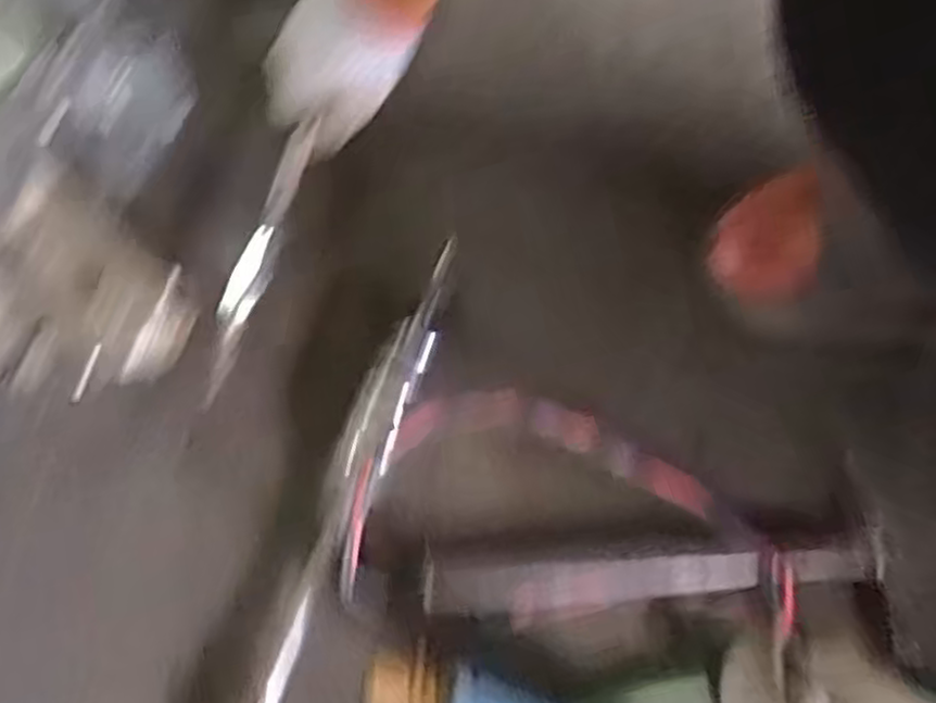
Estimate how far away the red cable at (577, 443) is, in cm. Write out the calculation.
Endpoints: (342, 491), (793, 569)
Real span ≈ 29.2 cm
Span in the image = √((793 − 342)² + (569 − 491)²) = 458 px
Focal length ≈ 810 px
Distance from the camera = focal length × real span / span in the image = 810 × 29.2 / 458 = 51.6 cm
